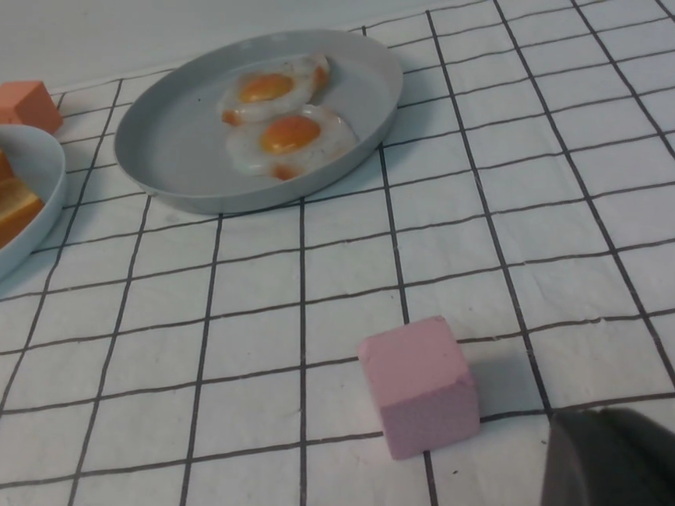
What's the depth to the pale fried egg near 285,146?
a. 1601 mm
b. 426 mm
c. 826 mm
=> b. 426 mm
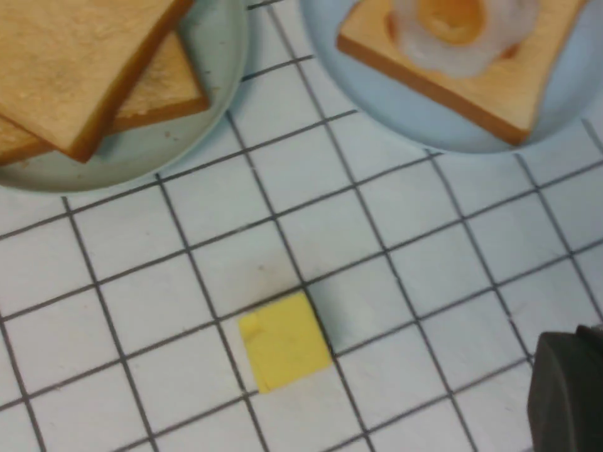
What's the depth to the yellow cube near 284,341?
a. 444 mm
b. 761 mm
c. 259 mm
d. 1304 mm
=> c. 259 mm
